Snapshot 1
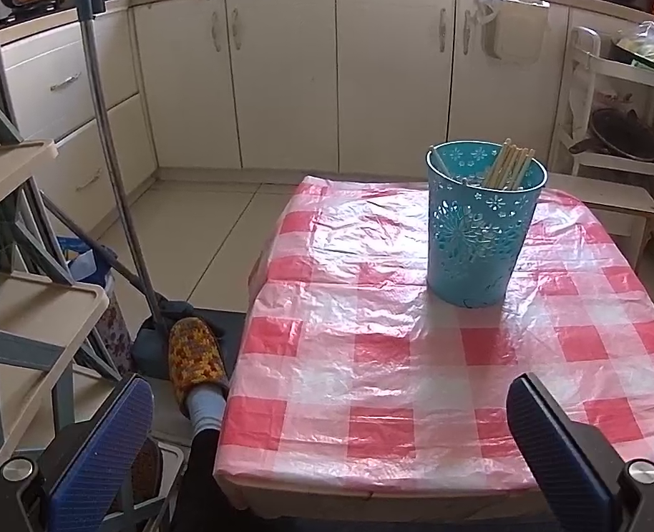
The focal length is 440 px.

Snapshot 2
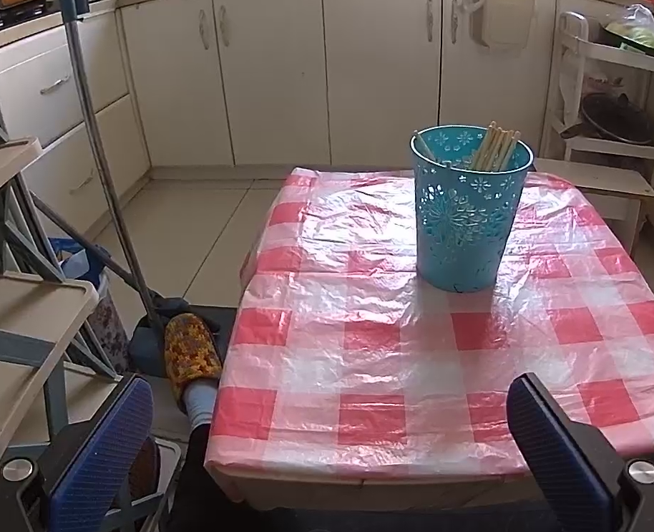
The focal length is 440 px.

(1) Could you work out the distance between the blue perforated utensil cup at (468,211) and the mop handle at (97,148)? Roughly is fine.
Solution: Approx. 21in.
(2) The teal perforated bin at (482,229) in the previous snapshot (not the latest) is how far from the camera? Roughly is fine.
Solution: Approx. 16in.
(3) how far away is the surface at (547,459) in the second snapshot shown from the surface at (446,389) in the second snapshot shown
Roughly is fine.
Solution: Approx. 12in.
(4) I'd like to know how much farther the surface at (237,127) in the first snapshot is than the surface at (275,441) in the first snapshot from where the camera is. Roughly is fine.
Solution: Approx. 46in.
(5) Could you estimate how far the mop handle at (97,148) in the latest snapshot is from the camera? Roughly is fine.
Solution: Approx. 23in.
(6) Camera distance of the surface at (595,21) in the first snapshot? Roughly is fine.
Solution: Approx. 41in.
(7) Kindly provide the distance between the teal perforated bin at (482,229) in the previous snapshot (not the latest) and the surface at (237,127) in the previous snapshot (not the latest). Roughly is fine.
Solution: Approx. 51in.
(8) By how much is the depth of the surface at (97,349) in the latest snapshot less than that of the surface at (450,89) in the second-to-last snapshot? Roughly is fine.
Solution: 25in.
